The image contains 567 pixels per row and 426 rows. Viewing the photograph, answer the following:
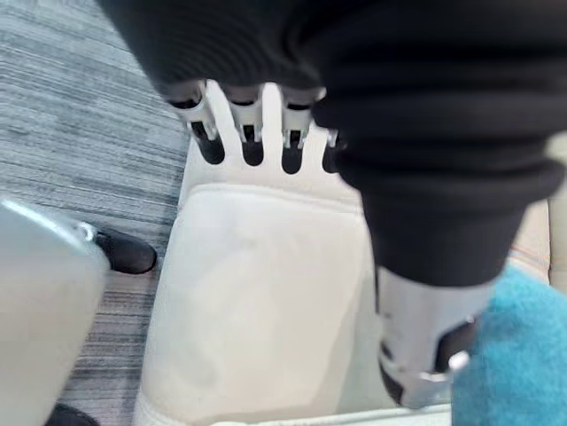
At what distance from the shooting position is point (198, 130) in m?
0.14

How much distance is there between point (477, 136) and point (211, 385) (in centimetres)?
23.1

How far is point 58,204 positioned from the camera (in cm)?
50.3

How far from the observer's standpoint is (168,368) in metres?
0.21

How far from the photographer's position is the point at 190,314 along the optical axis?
21.8 cm

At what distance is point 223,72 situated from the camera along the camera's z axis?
66mm

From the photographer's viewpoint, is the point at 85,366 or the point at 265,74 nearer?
the point at 265,74

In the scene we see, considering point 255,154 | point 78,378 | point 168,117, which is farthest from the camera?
point 168,117

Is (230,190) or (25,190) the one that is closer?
(230,190)

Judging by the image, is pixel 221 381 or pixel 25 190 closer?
pixel 221 381

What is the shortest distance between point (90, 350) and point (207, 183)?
18.16 inches

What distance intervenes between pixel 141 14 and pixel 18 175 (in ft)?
2.09

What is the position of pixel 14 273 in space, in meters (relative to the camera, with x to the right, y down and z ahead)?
(-0.197, 0.037, 0.189)

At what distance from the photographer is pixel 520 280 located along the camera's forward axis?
0.15 m

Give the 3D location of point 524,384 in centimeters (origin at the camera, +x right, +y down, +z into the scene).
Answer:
(11.7, 8.1, 13.1)

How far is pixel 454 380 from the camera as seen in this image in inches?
5.92

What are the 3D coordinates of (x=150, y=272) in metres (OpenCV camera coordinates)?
(-0.286, 0.103, 0.546)

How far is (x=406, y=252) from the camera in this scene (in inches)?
2.26

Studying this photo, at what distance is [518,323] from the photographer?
0.14 meters

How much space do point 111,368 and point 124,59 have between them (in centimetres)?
63.4

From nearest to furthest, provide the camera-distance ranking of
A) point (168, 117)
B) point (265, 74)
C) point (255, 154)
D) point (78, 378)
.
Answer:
point (265, 74), point (255, 154), point (78, 378), point (168, 117)

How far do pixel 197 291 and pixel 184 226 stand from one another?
6.2 cm

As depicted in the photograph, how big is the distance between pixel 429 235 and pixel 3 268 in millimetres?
263
